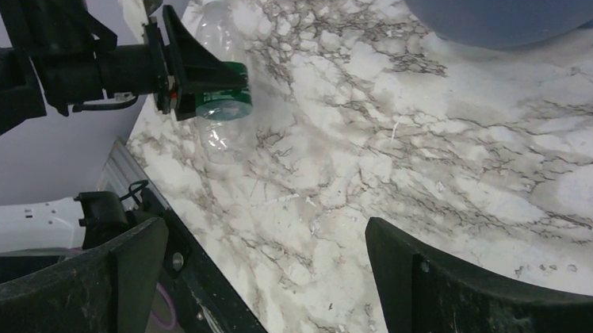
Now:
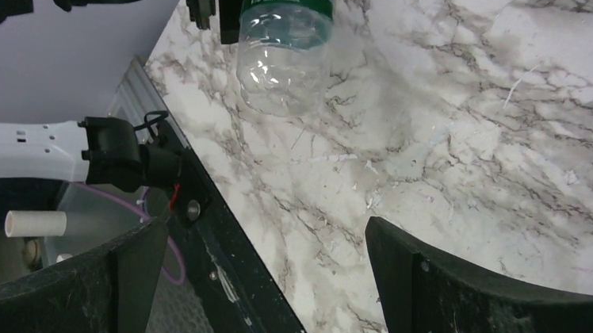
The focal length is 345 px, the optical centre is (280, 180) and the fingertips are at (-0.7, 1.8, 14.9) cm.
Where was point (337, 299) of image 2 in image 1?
[300, 314]
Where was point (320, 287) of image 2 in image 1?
[286, 307]
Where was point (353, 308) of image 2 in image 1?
[313, 318]
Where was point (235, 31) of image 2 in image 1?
[192, 112]
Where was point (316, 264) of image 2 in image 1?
[280, 288]
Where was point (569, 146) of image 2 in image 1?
[435, 164]
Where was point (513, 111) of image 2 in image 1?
[397, 144]
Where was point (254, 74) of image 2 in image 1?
[211, 140]
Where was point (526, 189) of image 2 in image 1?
[414, 200]
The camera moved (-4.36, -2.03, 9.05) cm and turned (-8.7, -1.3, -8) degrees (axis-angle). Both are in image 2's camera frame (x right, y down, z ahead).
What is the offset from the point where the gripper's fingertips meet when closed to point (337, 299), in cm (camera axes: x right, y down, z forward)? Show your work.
In image 1: (300, 314)
Lens distortion: small
With the camera's turn undone = (300, 314) rotated by (8.7, 1.3, 8) degrees = (292, 259)
Shift in x = 292 - 337 = -45 px
Pixels from centre = 292 - 280 = 12 px
Depth = (focal length * move right - pixels from centre * move ahead) / shift = (345 * (-4.36) - 12 * 9.05) / (-45) = (-1504.2 - 108.6) / (-45) = -1612.8 / (-45) = 35.8 cm
Right of the camera = (x - centre x) * depth / focal length = (337 - 280) * 35.8 / 345 = 5.9 cm
Down from the camera = (y - centre y) * depth / focal length = (299 - 180) * 35.8 / 345 = 12.3 cm
Offset = (right, down, depth) - fingertips = (5.9, 12.3, 35.8) - (-0.7, 1.8, 14.9) = (6.6, 10.5, 20.9) cm
Would the fingertips close on that exact spot? no
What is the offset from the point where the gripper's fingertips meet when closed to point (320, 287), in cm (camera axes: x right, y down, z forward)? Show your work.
In image 1: (286, 307)
Lens distortion: small
With the camera's turn undone = (286, 307) rotated by (8.7, 1.3, 8) degrees = (280, 251)
Shift in x = 280 - 320 = -40 px
Pixels from centre = 280 - 280 = 0 px
Depth = (focal length * move right - pixels from centre * move ahead) / shift = (345 * (-4.36) - 0 * 9.05) / (-40) = (-1504.2 - 0) / (-40) = -1504.2 / (-40) = 37.6 cm
Right of the camera = (x - centre x) * depth / focal length = (320 - 280) * 37.6 / 345 = 4.4 cm
Down from the camera = (y - centre y) * depth / focal length = (287 - 180) * 37.6 / 345 = 11.7 cm
Offset = (right, down, depth) - fingertips = (4.4, 11.7, 37.6) - (-0.7, 1.8, 14.9) = (5.1, 9.9, 22.7) cm
Would the fingertips close on that exact spot? no
